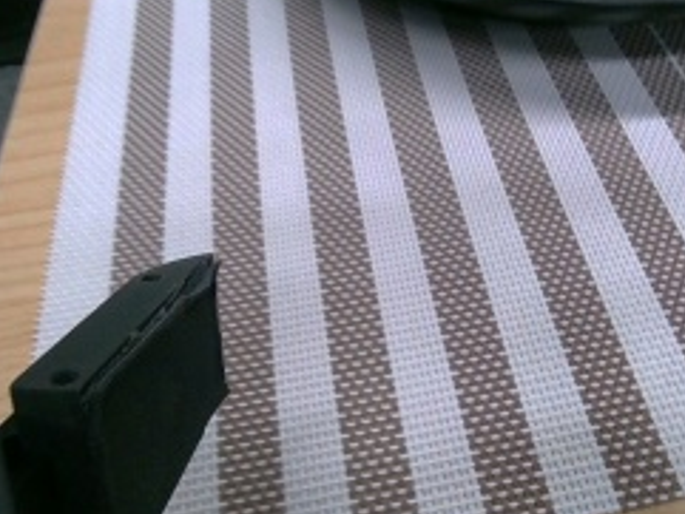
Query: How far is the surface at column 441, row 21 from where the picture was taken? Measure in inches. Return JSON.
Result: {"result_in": 7.0}
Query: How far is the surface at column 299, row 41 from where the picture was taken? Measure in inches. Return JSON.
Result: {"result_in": 7.1}
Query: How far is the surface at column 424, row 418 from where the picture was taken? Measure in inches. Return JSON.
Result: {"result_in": 4.5}
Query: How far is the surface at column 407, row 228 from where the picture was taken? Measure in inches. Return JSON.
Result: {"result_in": 5.4}
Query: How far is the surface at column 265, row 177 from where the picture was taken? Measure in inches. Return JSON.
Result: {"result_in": 6.0}
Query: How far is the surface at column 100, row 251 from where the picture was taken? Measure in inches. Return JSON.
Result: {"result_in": 5.7}
